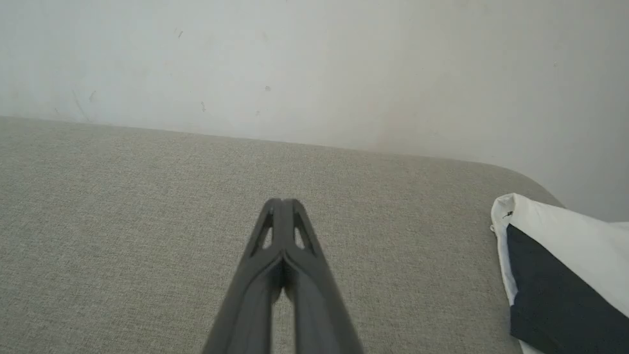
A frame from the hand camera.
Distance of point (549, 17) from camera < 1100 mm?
yes
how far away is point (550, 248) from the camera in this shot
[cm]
29.1 cm
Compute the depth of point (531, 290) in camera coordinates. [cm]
25.7 cm
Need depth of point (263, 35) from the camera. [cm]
50.4 cm
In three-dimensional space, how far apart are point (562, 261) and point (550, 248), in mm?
13 mm
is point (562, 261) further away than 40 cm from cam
no
